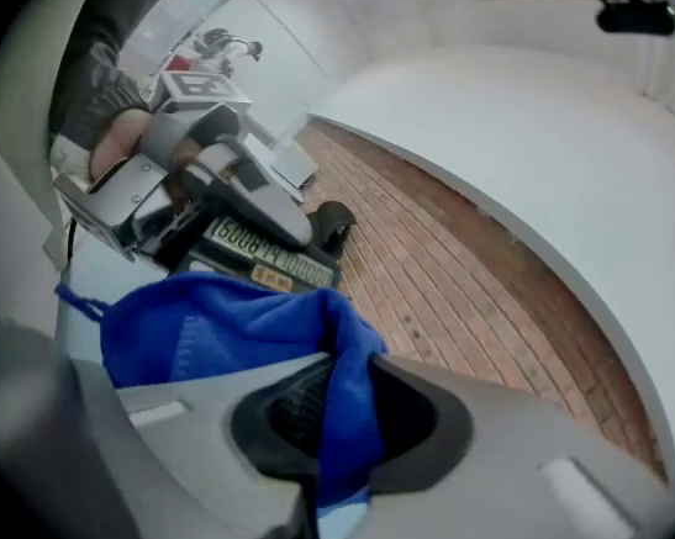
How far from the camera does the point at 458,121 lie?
603 millimetres

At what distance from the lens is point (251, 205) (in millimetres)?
119

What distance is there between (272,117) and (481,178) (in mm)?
3386

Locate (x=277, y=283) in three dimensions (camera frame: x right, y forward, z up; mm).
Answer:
(-43, 132, -10)

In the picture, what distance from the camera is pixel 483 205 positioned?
1.656ft

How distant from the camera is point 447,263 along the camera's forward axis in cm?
59.5

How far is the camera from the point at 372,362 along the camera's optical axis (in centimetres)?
9.6

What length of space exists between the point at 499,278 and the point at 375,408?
619 millimetres

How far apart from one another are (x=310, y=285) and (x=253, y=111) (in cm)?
362.5

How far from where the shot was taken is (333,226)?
740 mm

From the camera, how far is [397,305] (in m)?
0.66

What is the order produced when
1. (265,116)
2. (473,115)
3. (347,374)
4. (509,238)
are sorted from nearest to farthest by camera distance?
(347,374) < (509,238) < (473,115) < (265,116)

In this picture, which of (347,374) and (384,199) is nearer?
(347,374)

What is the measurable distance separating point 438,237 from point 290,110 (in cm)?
337.0

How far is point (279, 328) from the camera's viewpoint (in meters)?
0.12

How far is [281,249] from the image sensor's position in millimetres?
144

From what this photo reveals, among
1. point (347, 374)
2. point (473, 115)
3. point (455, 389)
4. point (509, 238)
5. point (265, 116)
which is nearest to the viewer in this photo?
point (455, 389)

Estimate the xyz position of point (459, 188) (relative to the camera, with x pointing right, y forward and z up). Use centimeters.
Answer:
(45.8, 57.8, 30.9)

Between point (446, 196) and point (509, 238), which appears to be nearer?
point (509, 238)

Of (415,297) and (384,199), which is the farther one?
(384,199)

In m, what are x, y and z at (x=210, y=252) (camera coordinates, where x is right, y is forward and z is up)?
(-0.085, 0.114, 0.011)

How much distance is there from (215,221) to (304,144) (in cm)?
266.4

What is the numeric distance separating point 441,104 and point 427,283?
1.01 metres
